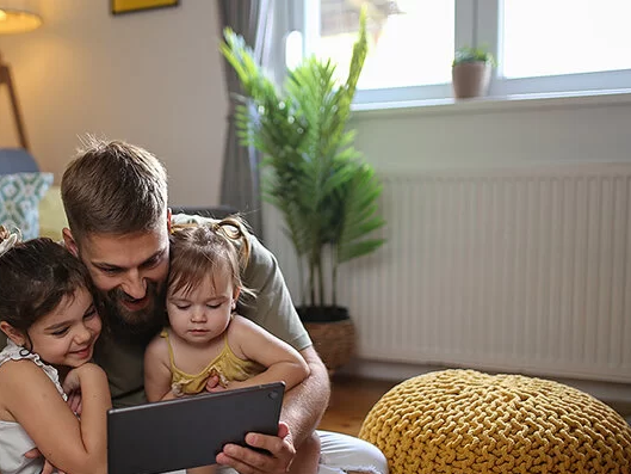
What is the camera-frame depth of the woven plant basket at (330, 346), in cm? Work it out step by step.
Edges: (331, 322), (331, 374)
True size across the view ~ 18.5 cm
Apparent size = 374 - 322 = 52 px
Focal length ~ 860 px
Distance from the camera = focal length * true size / apparent size = 860 * 18.5 / 52 = 306.0 cm
